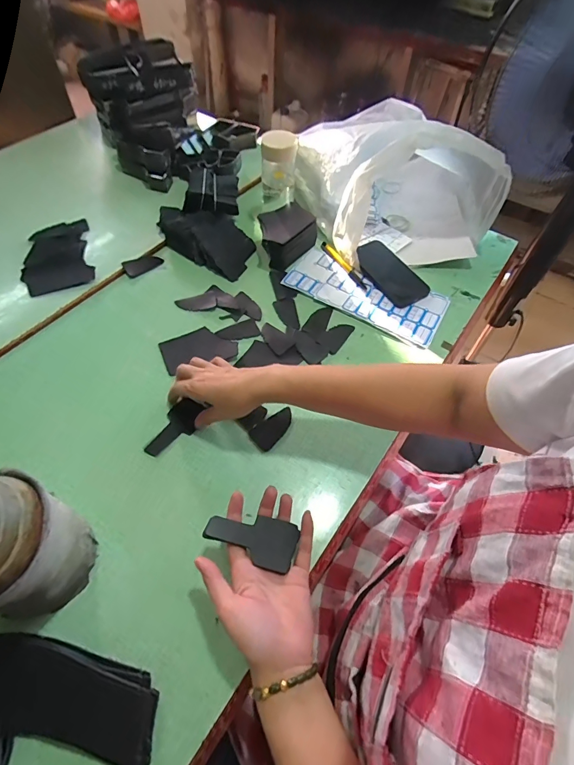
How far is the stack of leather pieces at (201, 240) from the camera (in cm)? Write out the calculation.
Edge pixels: (160, 209), (251, 255)
Actual size parallel to the image plane ≈ 18.6 cm
Size in the image = √((251 - 160)² + (255 - 209)²) = 102 px
Focal length ≈ 390 px
Depth = focal length × actual size / size in the image = 390 × 18.6 / 102 = 71.1 cm
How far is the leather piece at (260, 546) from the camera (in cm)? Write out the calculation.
Edge pixels: (207, 522), (296, 552)
Actual size parallel to the image plane ≈ 9.5 cm
Size in the image = √((296 - 207)² + (552 - 522)²) = 94 px
Depth = focal length × actual size / size in the image = 390 × 9.5 / 94 = 39.4 cm
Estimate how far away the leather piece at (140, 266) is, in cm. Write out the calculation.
Edge pixels: (123, 272), (162, 258)
Actual size parallel to the image plane ≈ 7.3 cm
Size in the image = √((162 - 123)² + (272 - 258)²) = 41 px
Depth = focal length × actual size / size in the image = 390 × 7.3 / 41 = 69.4 cm
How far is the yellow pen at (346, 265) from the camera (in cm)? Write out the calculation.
Edge pixels: (322, 243), (367, 290)
Actual size parallel to the image plane ≈ 11.8 cm
Size in the image = √((367 - 322)² + (290 - 243)²) = 65 px
Depth = focal length × actual size / size in the image = 390 × 11.8 / 65 = 70.8 cm
